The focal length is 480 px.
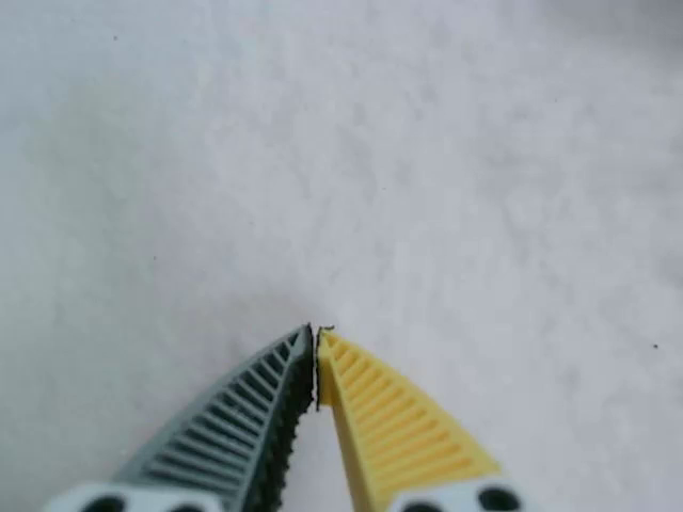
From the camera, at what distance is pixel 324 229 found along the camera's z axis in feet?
0.57

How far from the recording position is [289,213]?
179mm

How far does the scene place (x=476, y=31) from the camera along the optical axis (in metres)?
0.18

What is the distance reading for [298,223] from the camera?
17.7 cm
